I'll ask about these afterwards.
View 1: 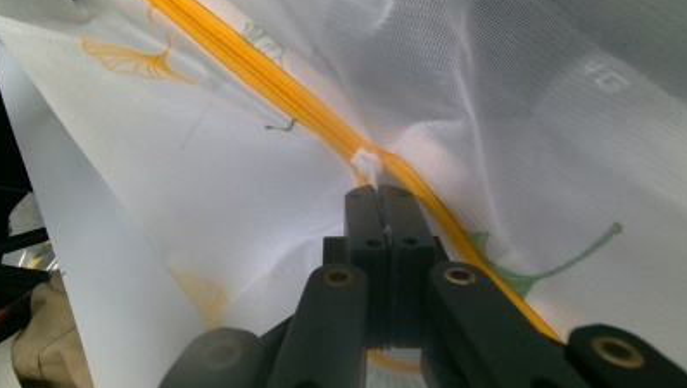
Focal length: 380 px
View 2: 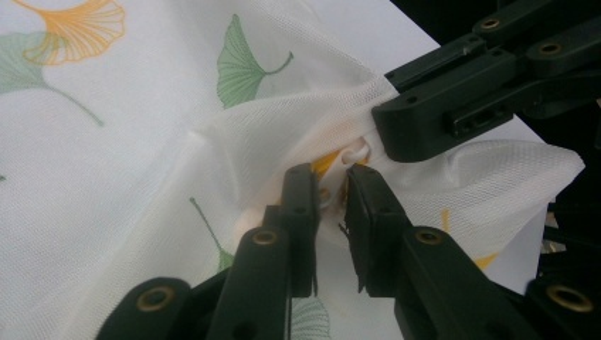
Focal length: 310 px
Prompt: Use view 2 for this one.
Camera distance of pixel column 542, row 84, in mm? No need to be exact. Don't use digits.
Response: ninety-eight millimetres

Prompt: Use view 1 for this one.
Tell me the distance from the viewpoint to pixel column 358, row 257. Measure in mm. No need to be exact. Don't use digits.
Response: eighty millimetres

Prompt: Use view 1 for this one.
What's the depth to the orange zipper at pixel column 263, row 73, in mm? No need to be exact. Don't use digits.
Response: one hundred sixty-nine millimetres

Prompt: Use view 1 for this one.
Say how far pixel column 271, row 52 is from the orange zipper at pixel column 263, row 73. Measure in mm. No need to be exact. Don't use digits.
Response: ten millimetres

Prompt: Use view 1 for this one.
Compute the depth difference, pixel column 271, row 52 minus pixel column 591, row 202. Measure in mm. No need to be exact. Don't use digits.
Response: eighty millimetres

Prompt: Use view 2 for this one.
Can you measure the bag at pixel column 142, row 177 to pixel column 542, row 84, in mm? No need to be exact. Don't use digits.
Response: one hundred fifty-six millimetres

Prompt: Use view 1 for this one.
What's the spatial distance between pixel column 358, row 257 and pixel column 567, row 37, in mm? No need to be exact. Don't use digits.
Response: eighty-one millimetres

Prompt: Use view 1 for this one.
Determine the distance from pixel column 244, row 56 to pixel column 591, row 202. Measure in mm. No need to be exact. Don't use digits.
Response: one hundred fifty millimetres

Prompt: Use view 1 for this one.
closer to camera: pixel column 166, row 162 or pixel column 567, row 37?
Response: pixel column 567, row 37

